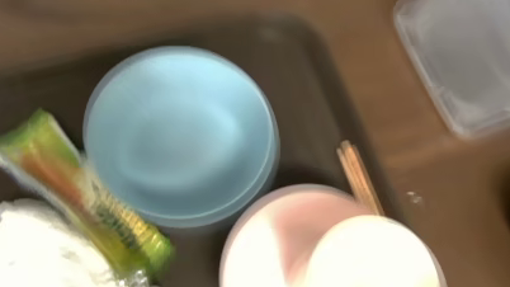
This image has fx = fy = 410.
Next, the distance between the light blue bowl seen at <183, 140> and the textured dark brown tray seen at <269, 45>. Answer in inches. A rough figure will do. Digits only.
4
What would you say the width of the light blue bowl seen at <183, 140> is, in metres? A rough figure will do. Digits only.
0.12
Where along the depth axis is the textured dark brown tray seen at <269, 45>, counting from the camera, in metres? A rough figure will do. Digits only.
0.35
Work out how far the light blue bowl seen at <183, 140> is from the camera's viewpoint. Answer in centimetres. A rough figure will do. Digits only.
31
